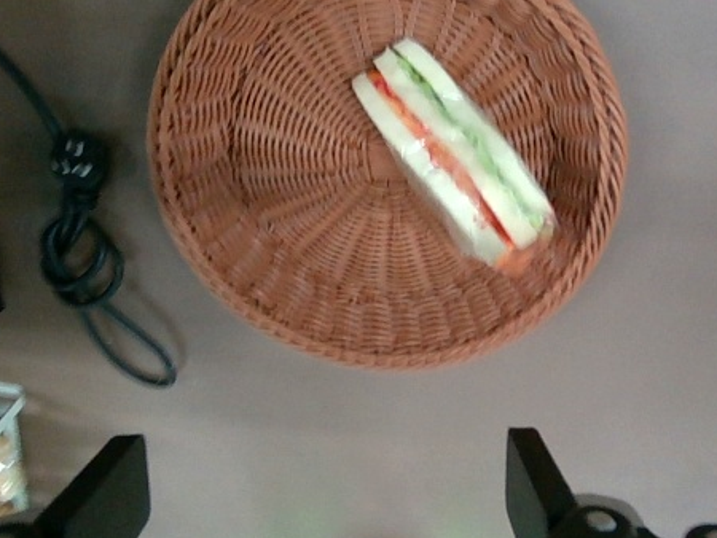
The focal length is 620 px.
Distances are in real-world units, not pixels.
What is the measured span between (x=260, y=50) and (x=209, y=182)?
0.308 ft

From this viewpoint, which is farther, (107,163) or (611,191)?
(107,163)

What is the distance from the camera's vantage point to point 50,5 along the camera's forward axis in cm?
40.4

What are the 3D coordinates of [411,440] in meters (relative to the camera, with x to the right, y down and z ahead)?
(0.049, 0.153, 0.562)

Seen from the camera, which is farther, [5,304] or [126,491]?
[5,304]

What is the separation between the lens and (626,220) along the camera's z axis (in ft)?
1.416

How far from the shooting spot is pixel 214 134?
41.1cm

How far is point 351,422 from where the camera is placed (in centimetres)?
55.8

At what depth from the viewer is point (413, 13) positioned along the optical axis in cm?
36.4

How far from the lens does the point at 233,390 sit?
0.554m

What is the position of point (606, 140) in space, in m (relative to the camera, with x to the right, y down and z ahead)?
(0.145, -0.075, 0.346)

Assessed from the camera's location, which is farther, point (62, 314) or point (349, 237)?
point (62, 314)

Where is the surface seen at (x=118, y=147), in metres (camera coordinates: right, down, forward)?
(-0.169, -0.087, 0.448)

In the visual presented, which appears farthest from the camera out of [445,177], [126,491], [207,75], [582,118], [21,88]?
[21,88]

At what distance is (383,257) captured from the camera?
449 millimetres

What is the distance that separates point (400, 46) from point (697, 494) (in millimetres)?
491

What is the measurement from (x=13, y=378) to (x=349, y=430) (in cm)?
29.8

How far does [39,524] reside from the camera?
0.396 feet

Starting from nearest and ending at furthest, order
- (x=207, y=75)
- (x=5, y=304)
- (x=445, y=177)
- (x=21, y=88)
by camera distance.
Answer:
(x=445, y=177) < (x=207, y=75) < (x=21, y=88) < (x=5, y=304)

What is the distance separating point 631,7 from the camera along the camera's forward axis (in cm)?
36.0

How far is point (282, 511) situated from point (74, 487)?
529 millimetres

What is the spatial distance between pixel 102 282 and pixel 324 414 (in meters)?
0.214

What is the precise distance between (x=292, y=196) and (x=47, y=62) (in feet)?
0.605
